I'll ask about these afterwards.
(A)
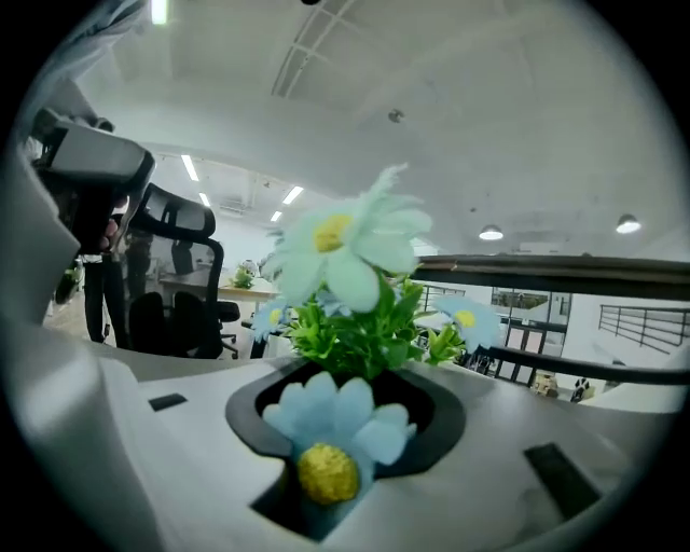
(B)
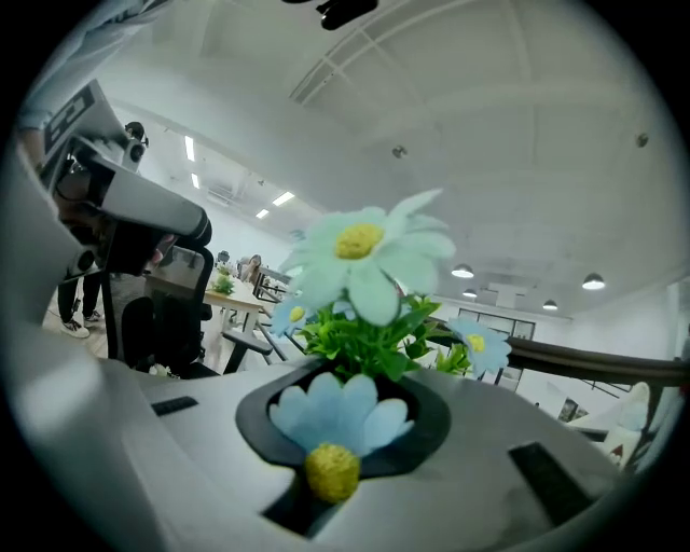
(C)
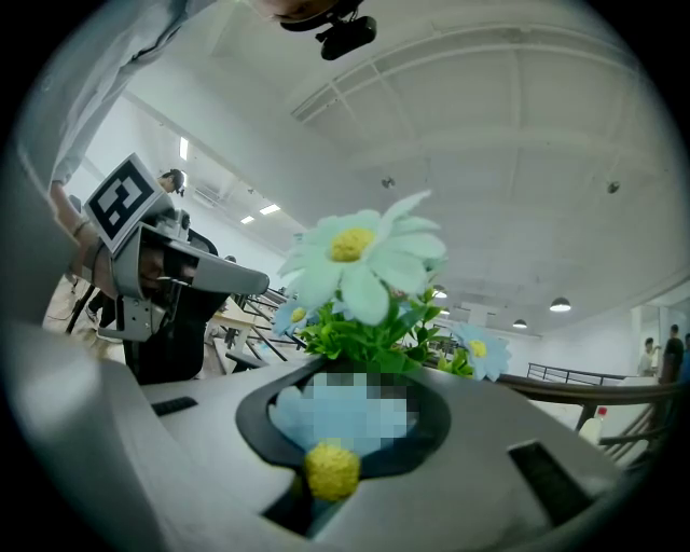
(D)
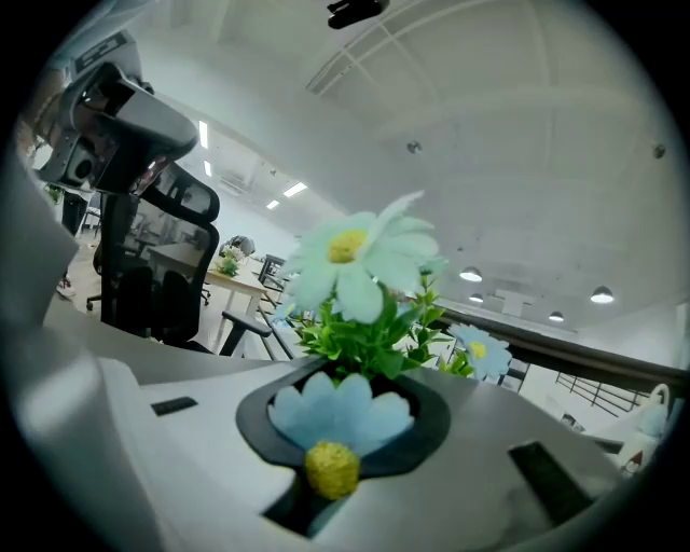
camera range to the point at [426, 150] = 2.22 m
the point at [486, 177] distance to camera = 2.08 m
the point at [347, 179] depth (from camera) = 2.45 m
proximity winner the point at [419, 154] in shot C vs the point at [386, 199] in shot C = the point at [419, 154] in shot C
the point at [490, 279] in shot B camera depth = 4.73 m
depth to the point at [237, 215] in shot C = 5.91 m
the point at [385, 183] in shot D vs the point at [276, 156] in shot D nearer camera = the point at [276, 156] in shot D
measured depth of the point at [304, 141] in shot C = 2.09 m
